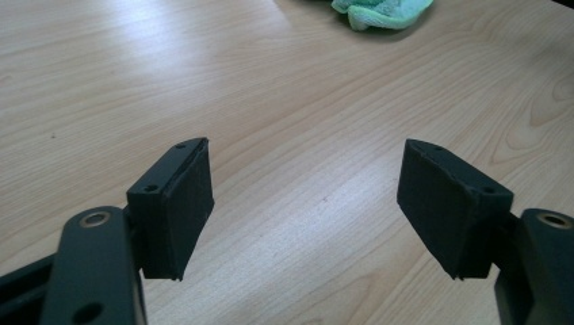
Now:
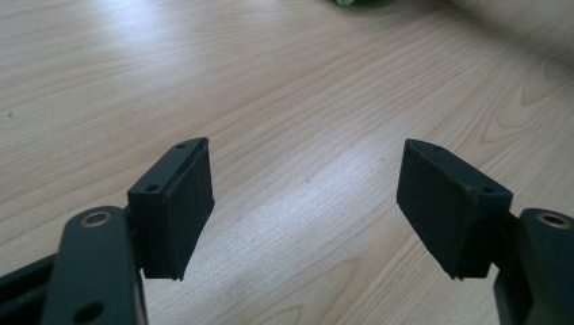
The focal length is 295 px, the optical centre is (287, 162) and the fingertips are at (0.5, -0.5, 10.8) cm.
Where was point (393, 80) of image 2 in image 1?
[404, 102]
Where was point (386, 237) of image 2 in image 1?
[400, 254]
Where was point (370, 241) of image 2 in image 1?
[384, 258]
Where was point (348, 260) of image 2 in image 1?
[364, 276]
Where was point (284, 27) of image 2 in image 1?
[300, 52]
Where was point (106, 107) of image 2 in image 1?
[137, 129]
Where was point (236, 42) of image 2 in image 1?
[255, 66]
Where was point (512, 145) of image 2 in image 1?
[521, 166]
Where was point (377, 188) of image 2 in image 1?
[390, 207]
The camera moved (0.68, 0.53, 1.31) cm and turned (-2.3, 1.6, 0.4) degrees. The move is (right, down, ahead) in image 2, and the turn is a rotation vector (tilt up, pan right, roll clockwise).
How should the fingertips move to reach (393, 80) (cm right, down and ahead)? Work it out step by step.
In image 1: (404, 102)
Lens distortion: small
With the camera's turn undone = (404, 102) rotated by (2.3, -1.6, -0.4) degrees = (395, 89)
Shift in y = 89 − 80 = 9 px, too small to triangulate
Estimated depth ≈ 25.1 cm
Right of the camera = (x − centre x) × depth ÷ focal length = (393 − 287) × 25.1 ÷ 295 = 9.0 cm
Down from the camera = (y − centre y) × depth ÷ focal length = (80 − 162) × 25.1 ÷ 295 = -7.0 cm
From the fingertips = (right, down, depth) − fingertips = (9.0, -7.0, 25.1) − (0.5, -0.5, 10.8) = (8.5, -6.5, 14.3) cm
Between the fingers? no
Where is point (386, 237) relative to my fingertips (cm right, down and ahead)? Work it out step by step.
In image 1: (400, 254)
Lens distortion: small
With the camera's turn undone = (400, 254) rotated by (2.3, -1.6, -0.4) degrees = (390, 240)
Shift in x = 390 − 386 = 4 px, too small to triangulate
Estimated depth ≈ 16.9 cm
Right of the camera = (x − centre x) × depth ÷ focal length = (386 − 287) × 16.9 ÷ 295 = 5.7 cm
Down from the camera = (y − centre y) × depth ÷ focal length = (237 − 162) × 16.9 ÷ 295 = 4.3 cm
From the fingertips = (right, down, depth) − fingertips = (5.7, 4.3, 16.9) − (0.5, -0.5, 10.8) = (5.2, 4.8, 6.1) cm
Between the fingers? no
